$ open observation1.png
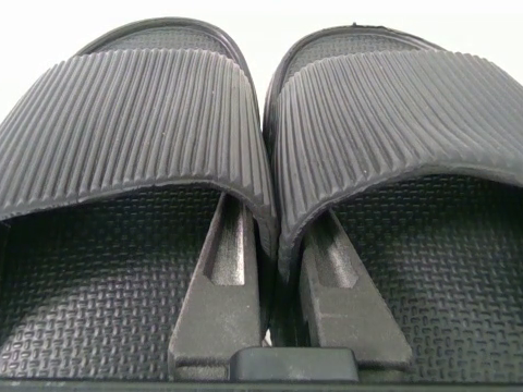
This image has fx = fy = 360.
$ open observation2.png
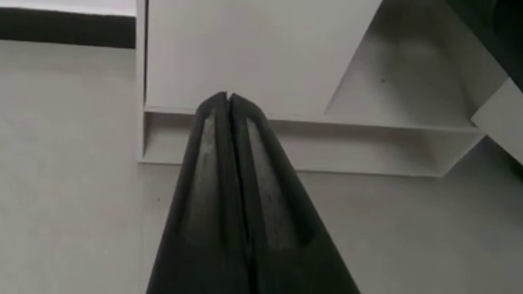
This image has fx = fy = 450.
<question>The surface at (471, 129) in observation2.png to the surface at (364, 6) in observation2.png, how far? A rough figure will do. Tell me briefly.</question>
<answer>Roughly 0.24 meters.</answer>
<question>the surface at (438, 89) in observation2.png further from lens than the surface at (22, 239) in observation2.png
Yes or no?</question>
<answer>yes</answer>
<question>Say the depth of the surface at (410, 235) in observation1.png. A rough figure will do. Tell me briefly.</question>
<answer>It's 0.11 meters away.</answer>
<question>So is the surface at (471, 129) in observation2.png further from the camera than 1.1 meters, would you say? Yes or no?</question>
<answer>no</answer>
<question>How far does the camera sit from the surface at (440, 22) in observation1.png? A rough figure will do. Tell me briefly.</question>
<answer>Around 0.34 meters.</answer>
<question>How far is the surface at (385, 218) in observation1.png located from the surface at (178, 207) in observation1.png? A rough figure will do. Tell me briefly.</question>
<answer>It comes to 0.07 meters.</answer>
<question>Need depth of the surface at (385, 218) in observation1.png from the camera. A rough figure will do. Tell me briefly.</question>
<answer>Somewhere near 0.12 meters.</answer>
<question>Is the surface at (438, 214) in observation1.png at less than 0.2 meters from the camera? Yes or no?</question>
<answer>yes</answer>
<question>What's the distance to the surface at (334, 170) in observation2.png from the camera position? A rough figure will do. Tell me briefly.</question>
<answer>About 0.62 meters.</answer>
